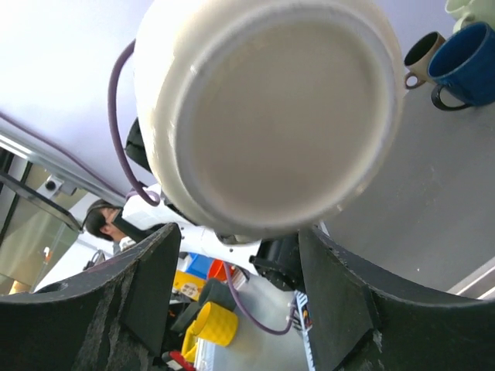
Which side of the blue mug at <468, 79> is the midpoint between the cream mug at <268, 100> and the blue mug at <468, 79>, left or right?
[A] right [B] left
[B]
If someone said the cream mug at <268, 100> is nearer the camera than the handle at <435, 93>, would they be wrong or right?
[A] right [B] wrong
[A]
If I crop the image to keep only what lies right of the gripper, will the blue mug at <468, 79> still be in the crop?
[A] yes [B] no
[A]
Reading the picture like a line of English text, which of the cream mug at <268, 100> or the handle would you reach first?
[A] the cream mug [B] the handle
[A]
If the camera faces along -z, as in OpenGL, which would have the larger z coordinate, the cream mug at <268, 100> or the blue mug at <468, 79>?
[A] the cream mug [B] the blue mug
[A]
